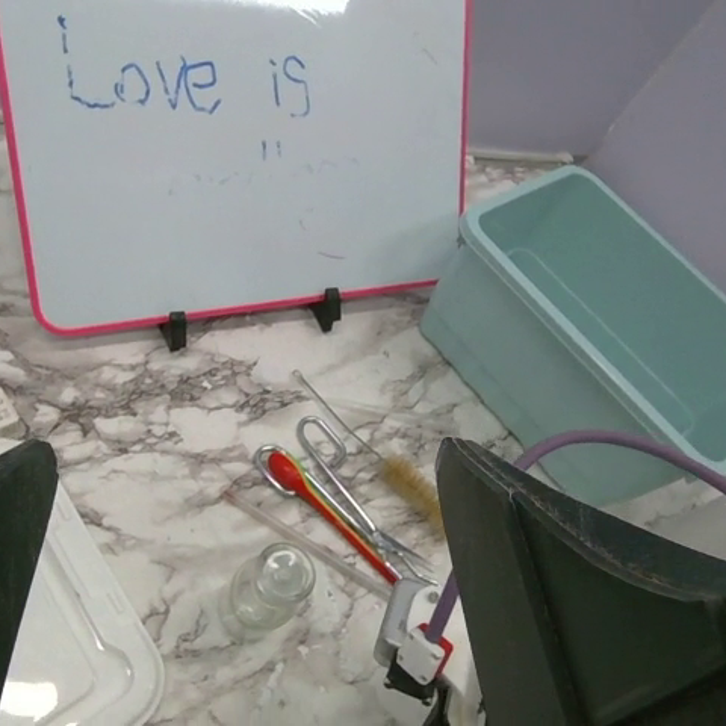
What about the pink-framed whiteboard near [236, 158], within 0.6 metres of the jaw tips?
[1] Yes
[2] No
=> 1
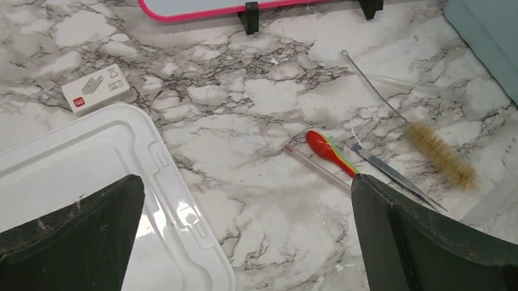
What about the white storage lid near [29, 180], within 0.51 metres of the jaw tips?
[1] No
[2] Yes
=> 2
